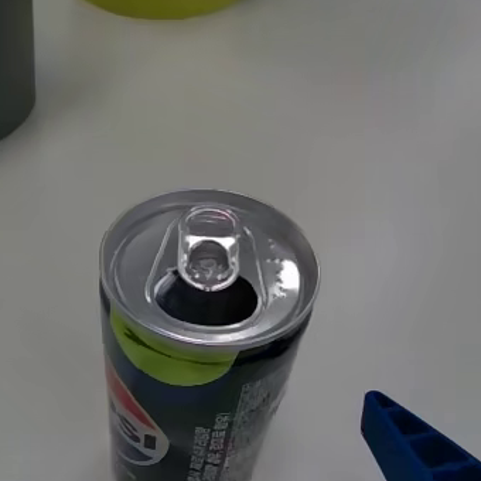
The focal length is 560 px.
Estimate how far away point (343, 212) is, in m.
0.309
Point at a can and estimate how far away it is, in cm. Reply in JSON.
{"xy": [203, 324], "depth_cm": 12.7}
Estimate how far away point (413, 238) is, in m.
0.296
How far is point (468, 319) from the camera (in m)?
0.258
